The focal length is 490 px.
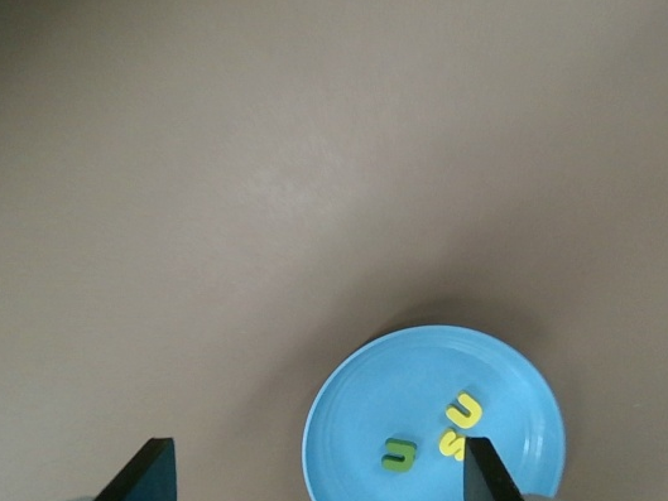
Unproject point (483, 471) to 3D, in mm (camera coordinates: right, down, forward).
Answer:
(39, 58, 125)

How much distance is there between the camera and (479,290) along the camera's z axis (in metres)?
0.375

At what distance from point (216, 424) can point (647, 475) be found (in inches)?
13.90

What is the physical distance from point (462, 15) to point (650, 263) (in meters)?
0.238

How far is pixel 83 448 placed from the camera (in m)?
0.388

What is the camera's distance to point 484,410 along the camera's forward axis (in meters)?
0.378

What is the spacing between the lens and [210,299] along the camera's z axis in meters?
0.378

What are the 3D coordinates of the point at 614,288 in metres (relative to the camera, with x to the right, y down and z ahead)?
(0.220, 0.030, 0.373)

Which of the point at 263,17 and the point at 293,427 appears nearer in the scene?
the point at 263,17

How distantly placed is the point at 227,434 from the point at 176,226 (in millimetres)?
168

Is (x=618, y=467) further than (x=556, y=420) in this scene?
Yes

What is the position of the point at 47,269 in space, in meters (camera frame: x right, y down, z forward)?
(-0.218, 0.015, 0.378)

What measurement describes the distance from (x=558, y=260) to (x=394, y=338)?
0.141 metres

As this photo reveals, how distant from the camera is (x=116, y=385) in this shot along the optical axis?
15.13 inches

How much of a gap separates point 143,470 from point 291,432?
27.2 cm

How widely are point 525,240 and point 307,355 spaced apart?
0.191 metres

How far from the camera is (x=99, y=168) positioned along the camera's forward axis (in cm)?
37.1

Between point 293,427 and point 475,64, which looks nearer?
point 475,64

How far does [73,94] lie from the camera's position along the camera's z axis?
0.367m

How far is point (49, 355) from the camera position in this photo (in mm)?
383

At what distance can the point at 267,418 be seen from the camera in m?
0.385
